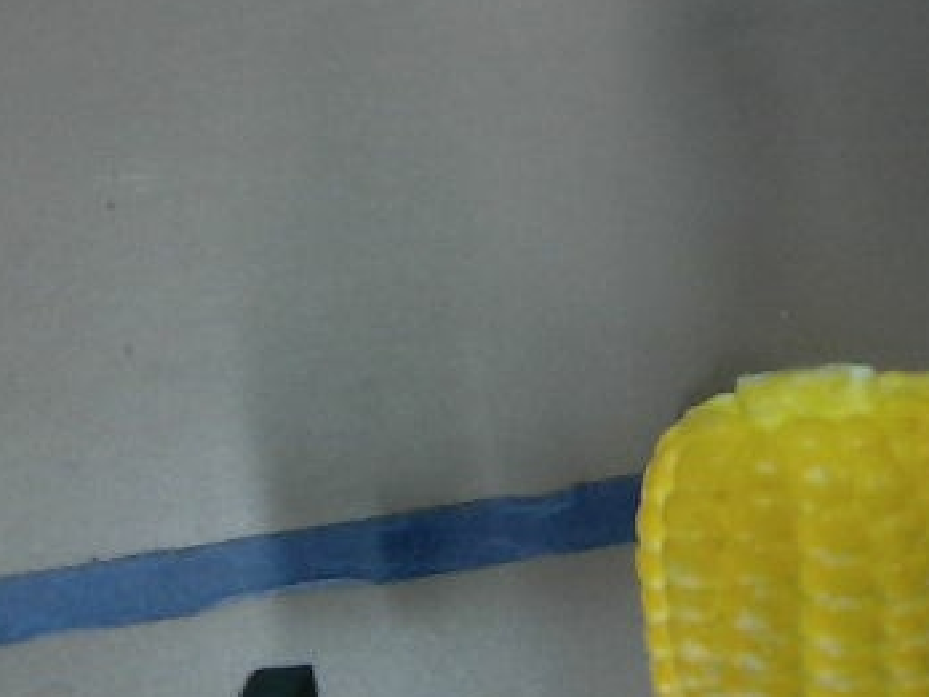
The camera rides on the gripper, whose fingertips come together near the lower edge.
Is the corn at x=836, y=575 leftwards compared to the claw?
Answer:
no
